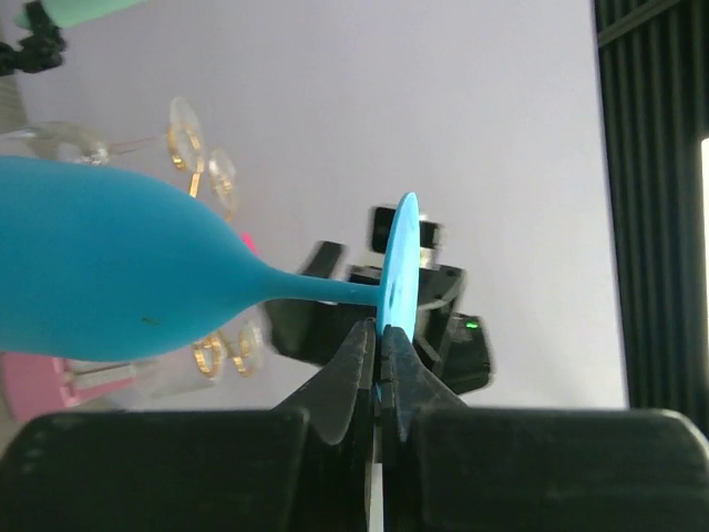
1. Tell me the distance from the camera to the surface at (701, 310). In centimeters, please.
~207.4 centimeters.
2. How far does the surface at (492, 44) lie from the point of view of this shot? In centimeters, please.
~77.8 centimeters.
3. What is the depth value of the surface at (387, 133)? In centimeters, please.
~80.5 centimeters.
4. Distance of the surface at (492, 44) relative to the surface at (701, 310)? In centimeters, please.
~196.1 centimeters.
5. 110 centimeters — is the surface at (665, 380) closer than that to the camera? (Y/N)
N.
